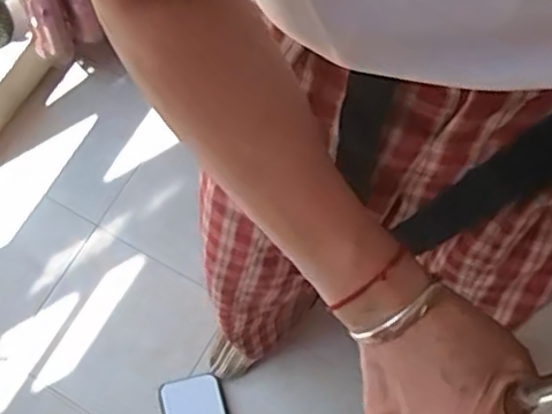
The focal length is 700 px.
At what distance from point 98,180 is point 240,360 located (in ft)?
1.457

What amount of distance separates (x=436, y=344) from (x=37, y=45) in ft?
3.587

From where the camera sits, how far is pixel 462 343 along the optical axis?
14.80 inches

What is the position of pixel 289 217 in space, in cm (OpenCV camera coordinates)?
(0.6, 0.6, 36.6)

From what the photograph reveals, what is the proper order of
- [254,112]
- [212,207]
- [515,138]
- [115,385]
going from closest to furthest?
[254,112] < [515,138] < [212,207] < [115,385]

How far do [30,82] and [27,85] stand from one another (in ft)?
0.042

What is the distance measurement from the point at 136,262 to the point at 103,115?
1.050 feet

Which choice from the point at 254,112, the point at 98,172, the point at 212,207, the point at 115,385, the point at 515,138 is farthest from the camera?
the point at 98,172

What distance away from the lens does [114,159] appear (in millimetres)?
1356

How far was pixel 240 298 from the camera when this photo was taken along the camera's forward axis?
0.886 metres

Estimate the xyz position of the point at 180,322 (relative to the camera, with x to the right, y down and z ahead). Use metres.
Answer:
(-0.173, 0.207, 1.240)

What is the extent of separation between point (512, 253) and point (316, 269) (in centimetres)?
33.2

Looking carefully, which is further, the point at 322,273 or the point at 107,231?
the point at 107,231

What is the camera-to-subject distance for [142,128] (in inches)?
54.13

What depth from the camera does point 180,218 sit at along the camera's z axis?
130.6 cm

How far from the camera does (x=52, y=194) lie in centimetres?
131.3

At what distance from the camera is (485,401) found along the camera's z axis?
37.0 centimetres

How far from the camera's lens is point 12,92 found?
1318mm

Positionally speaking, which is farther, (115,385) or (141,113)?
(141,113)

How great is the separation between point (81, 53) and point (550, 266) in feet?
3.269

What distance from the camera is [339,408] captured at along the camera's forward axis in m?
1.311

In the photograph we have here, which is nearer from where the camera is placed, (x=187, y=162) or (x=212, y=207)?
(x=212, y=207)

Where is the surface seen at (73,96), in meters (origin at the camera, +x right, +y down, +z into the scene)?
(-0.412, -0.225, 1.390)
